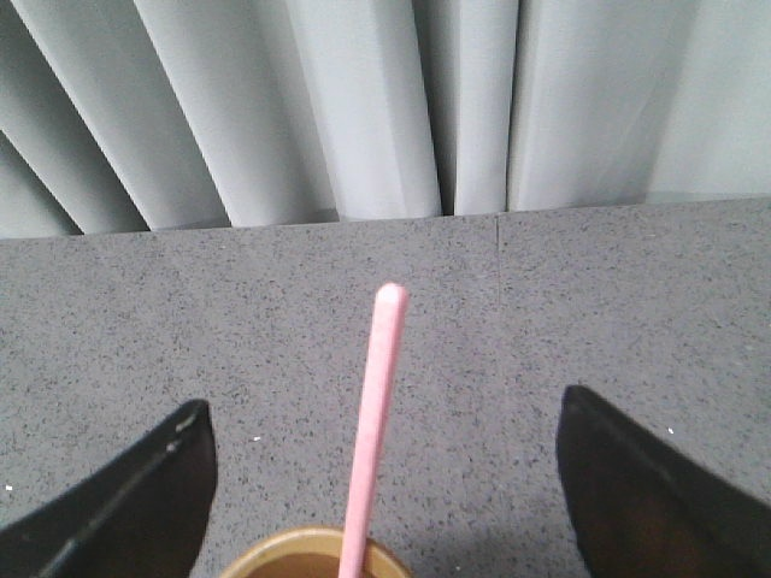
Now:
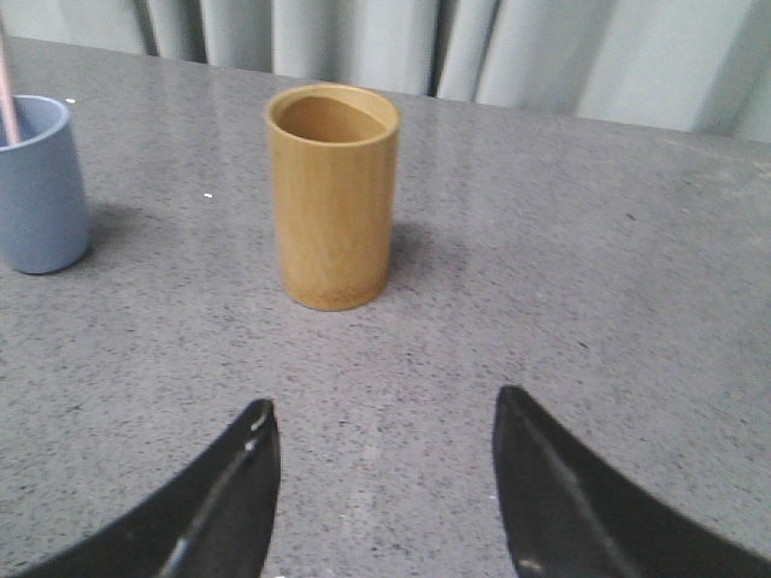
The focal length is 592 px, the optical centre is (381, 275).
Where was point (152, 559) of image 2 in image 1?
on the gripper
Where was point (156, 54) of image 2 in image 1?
[79, 232]
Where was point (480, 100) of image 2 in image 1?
[515, 207]
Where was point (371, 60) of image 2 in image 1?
[354, 186]
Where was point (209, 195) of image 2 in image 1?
hidden
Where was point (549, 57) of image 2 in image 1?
[605, 137]
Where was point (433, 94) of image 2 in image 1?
[448, 212]
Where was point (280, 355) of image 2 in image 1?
out of view
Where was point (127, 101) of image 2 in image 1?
[45, 343]
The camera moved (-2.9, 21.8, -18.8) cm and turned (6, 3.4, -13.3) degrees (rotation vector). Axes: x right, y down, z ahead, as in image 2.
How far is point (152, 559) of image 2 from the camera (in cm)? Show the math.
Same point in image 1: it moves with the camera, so can't triangulate
Estimated depth ≈ 6.4 cm
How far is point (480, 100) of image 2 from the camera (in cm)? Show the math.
Same point in image 1: (515, 207)
Lens distortion: small
Without the rotation = (515, 207) rotated by (-6, -3.4, 13.3) degrees = (483, 297)
Disparity in y = 297 - 100 = 197 px
Pixels from centre = 297 - 275 = 22 px
Depth = (focal length × move down - pixels from centre × move ahead) / disparity = (592 × 21.8 - 22 × (-18.8)) / 197 = (12905.6 - (-413.6)) / 197 = 13319.2 / 197 = 67.6 cm
